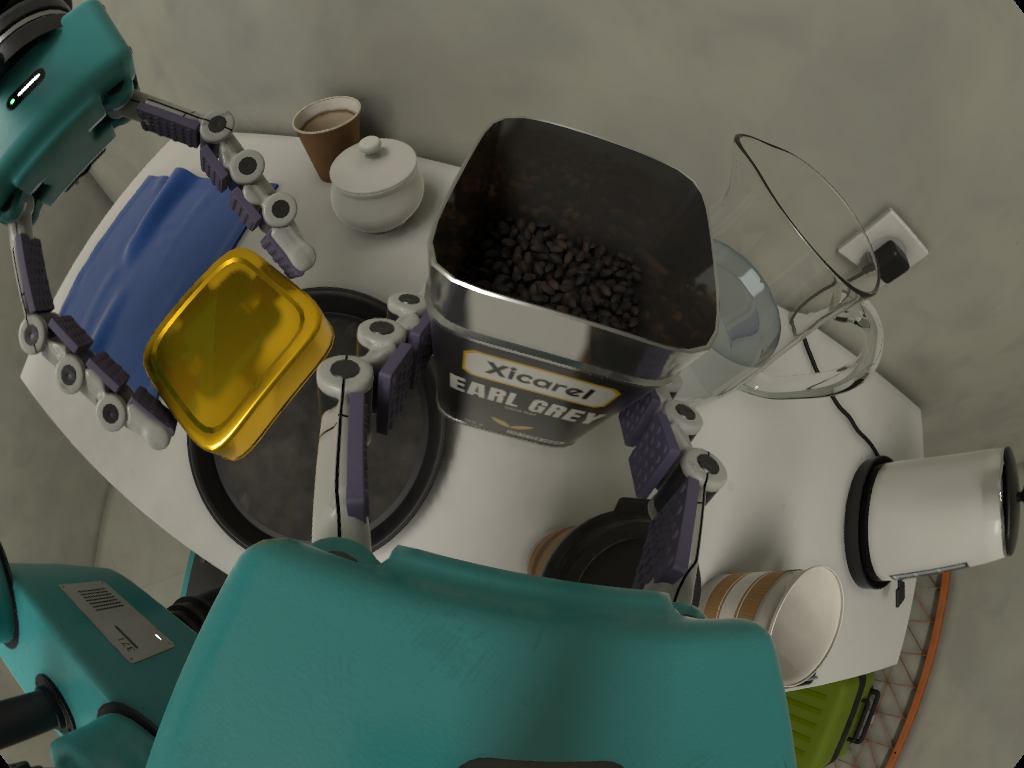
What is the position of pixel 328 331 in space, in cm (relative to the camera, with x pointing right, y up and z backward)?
(-7.6, 2.2, -14.4)

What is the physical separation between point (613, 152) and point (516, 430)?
120 mm

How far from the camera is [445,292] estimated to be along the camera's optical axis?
8.2cm

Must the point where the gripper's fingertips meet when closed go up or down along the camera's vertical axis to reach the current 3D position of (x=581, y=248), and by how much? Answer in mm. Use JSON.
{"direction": "up", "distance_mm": 44}

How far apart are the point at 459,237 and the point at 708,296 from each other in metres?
0.077

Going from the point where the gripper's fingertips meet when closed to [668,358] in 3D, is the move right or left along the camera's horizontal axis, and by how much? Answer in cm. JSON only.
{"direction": "right", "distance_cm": 2.7}

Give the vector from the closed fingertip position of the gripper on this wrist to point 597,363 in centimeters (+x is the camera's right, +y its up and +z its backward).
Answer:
(1.2, -0.9, 5.6)

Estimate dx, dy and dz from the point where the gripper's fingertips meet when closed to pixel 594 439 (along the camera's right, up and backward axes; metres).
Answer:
(0.058, -0.059, -0.153)

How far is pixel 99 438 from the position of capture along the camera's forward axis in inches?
8.65

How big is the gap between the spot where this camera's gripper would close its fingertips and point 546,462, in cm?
16.1

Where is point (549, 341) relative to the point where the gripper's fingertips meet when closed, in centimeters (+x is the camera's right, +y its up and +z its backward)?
(0.0, -0.4, 6.1)

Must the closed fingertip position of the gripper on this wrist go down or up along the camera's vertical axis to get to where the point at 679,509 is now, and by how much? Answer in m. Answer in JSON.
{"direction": "down", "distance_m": 0.044}

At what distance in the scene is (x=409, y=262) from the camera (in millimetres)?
327

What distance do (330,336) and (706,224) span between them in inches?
5.77

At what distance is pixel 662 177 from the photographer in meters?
0.110

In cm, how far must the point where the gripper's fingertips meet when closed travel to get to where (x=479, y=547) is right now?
17.9

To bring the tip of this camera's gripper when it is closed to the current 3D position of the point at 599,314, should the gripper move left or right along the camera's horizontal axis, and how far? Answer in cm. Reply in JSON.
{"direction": "right", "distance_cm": 2.3}

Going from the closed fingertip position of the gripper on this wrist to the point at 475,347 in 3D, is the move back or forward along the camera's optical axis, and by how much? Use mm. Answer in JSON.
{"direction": "back", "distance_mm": 49}

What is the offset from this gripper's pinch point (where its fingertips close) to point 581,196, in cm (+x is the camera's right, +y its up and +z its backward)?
(1.7, 5.6, 2.0)

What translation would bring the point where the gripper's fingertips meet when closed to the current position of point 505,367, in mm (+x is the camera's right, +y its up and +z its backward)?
(-11, -9, 42)
